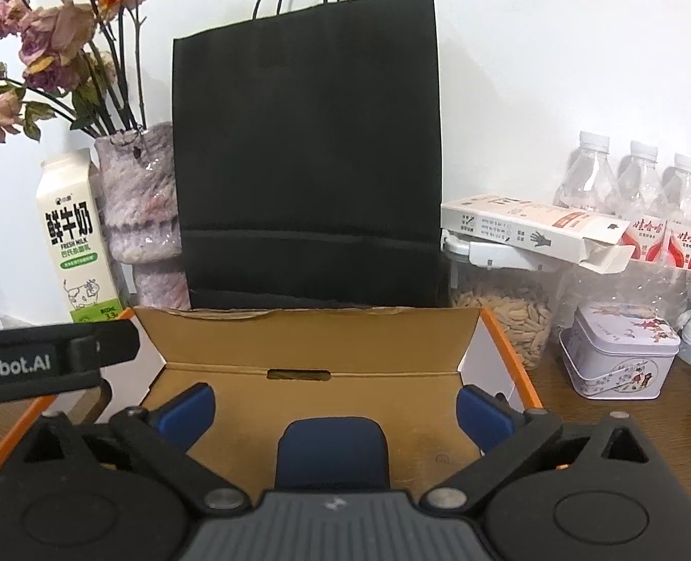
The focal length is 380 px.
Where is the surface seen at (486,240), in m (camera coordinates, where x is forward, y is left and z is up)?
(0.288, -0.112, 0.033)

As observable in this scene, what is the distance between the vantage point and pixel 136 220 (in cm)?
34.6

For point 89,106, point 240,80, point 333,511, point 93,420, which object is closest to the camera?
point 333,511

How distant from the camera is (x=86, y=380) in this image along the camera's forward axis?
0.103 m

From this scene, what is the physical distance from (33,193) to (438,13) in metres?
0.769

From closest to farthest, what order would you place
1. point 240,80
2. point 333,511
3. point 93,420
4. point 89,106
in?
point 333,511 < point 93,420 < point 240,80 < point 89,106

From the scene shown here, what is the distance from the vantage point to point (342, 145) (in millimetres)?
281

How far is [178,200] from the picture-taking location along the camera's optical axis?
0.343 meters

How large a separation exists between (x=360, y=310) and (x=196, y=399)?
8.04 inches

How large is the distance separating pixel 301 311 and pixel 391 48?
21.9cm

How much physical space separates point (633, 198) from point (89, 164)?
0.596 m

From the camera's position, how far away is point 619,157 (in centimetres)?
30.8

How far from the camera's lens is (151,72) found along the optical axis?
1.329 ft

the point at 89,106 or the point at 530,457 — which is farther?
the point at 89,106

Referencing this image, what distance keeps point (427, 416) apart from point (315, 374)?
108 millimetres

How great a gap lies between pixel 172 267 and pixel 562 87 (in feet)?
1.516

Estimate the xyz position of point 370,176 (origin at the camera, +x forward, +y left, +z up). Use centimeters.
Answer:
(28.3, -2.0, 8.0)

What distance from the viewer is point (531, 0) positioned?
272 mm

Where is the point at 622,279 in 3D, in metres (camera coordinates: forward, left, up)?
(0.309, -0.280, 0.004)

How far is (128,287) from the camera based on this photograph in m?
0.424

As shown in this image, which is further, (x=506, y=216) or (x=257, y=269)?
(x=257, y=269)

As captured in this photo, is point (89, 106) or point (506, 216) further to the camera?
point (89, 106)

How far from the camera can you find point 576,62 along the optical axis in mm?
286
